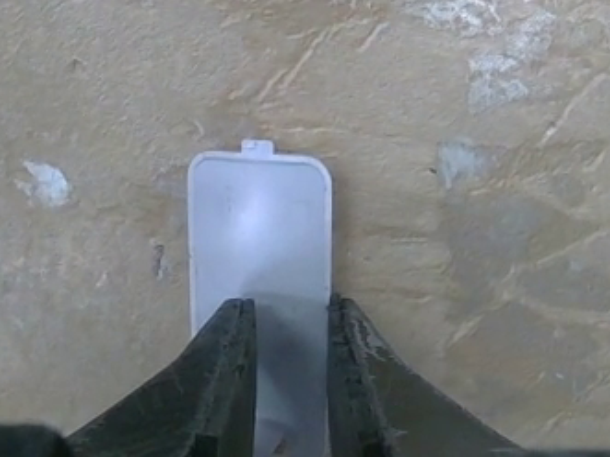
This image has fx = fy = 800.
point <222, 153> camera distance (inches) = 5.7
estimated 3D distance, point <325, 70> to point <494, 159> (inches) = 1.4
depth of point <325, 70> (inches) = 5.6
